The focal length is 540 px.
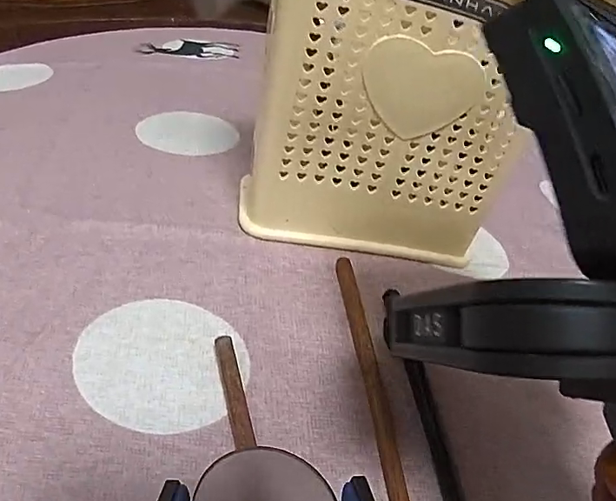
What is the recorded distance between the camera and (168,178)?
306 mm

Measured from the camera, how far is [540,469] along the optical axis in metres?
0.198

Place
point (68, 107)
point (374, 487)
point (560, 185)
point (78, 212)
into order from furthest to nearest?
point (68, 107)
point (78, 212)
point (374, 487)
point (560, 185)

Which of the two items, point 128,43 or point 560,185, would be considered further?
point 128,43

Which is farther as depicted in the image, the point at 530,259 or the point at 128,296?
the point at 530,259

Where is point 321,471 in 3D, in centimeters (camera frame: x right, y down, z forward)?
(0.6, 7.8, 17.8)

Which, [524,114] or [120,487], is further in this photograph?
[120,487]

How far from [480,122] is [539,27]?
0.430 ft

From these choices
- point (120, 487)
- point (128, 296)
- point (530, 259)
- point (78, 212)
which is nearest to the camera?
point (120, 487)

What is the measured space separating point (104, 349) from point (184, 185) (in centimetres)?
12.9

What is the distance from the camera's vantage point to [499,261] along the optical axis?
1.027 feet

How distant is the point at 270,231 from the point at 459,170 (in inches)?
3.99

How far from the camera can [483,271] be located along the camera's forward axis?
0.298 m

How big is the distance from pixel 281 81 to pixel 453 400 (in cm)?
15.6

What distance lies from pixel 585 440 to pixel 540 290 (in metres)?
0.168

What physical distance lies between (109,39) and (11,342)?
423 millimetres

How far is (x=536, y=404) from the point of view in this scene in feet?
0.745

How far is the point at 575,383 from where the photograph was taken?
95 mm

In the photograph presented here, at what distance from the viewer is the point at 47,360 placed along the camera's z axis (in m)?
0.188

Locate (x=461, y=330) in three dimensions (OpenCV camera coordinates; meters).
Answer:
(0.034, 0.017, 0.112)

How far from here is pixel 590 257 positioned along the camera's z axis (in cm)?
9.8

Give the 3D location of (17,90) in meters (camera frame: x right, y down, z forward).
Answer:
(-0.232, -0.143, 0.381)

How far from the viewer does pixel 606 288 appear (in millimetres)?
90
